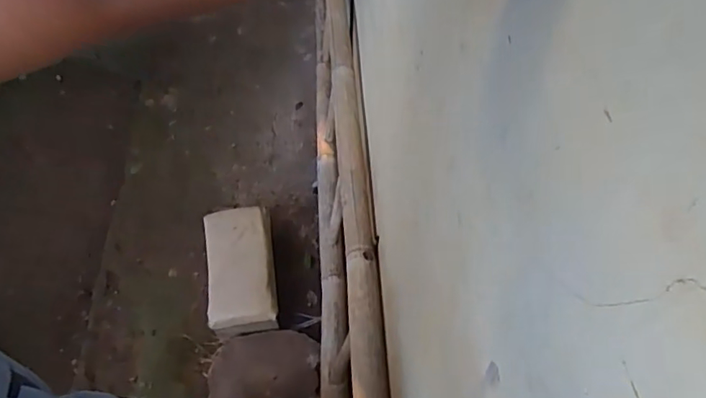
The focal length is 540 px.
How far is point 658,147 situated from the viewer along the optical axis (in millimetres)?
185

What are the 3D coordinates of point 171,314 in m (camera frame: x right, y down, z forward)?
(-0.529, 0.336, 1.572)

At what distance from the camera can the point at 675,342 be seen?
0.592 ft

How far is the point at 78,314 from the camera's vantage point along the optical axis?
1.59m

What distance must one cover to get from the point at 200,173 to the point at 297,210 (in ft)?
1.26

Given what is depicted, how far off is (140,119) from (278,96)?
511mm

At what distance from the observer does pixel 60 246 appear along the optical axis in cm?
172.1

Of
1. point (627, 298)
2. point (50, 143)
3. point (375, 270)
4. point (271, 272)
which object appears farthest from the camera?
point (50, 143)

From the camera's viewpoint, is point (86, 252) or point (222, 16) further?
point (222, 16)

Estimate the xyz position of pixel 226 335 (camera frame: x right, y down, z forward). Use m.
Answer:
(-0.350, 0.378, 1.495)

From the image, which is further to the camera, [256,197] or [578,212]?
[256,197]

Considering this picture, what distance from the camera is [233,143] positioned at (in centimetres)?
195.8

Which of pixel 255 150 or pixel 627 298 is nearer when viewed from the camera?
pixel 627 298

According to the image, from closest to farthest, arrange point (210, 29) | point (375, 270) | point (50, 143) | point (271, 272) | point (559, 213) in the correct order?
point (559, 213) → point (375, 270) → point (271, 272) → point (50, 143) → point (210, 29)

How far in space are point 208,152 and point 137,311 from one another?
618mm

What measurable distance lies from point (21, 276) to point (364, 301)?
1163 mm

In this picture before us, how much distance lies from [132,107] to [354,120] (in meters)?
1.04

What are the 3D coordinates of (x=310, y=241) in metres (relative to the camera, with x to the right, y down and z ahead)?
(-0.138, 0.136, 1.739)

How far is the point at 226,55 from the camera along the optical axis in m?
2.16

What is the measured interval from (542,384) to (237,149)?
5.730ft

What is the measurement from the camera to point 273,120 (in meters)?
2.00

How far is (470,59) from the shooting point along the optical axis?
442mm

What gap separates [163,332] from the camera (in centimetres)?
153.7
